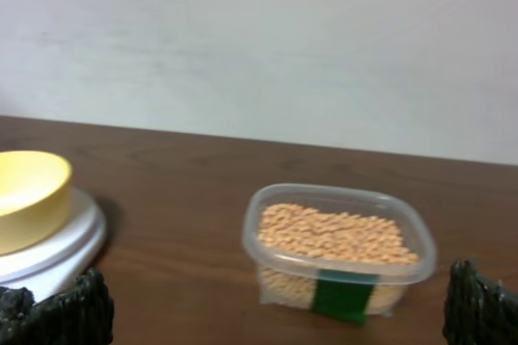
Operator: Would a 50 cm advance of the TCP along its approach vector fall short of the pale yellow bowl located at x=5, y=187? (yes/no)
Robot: No.
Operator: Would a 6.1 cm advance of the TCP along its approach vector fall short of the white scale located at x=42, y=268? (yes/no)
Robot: Yes.
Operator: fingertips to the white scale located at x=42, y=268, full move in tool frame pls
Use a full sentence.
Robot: Move the gripper 19.4 cm to the left, 11.1 cm down and 15.3 cm forward.
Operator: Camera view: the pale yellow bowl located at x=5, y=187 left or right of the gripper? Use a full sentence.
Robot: The pale yellow bowl located at x=5, y=187 lies to the gripper's left.
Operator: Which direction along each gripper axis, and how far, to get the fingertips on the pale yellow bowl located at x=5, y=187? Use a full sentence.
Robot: Move 26.7 cm to the left, 7.0 cm down and 22.8 cm forward.
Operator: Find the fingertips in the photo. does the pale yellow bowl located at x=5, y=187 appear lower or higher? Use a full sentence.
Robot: In the photo, the pale yellow bowl located at x=5, y=187 appears higher than the fingertips.
